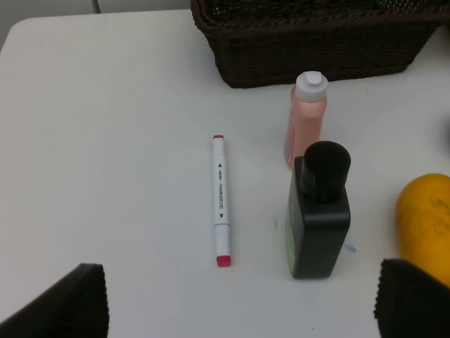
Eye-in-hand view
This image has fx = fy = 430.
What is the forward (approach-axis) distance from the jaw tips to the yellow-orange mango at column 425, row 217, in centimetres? 20.9 centimetres
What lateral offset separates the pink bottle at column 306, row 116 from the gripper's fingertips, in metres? right: 0.069 metres
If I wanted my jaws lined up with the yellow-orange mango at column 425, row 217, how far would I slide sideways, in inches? right: 6.3 inches
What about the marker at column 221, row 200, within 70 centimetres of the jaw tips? yes
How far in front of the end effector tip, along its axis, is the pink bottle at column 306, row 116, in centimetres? 27.3 centimetres
